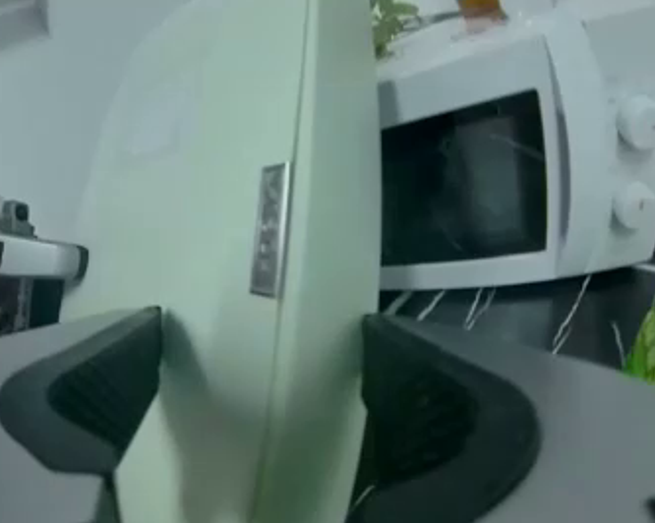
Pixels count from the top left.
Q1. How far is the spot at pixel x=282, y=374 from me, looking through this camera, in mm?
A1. The camera is 77 mm from the spot at pixel x=282, y=374.

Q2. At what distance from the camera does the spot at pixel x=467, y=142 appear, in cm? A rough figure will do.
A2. It's 23 cm away.

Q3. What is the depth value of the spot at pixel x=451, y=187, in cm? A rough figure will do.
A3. Roughly 27 cm from the viewpoint.

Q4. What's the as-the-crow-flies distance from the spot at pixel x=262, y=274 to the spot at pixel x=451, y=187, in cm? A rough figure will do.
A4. It comes to 24 cm.

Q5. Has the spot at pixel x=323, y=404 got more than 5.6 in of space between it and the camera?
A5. no

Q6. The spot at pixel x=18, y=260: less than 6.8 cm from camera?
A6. no

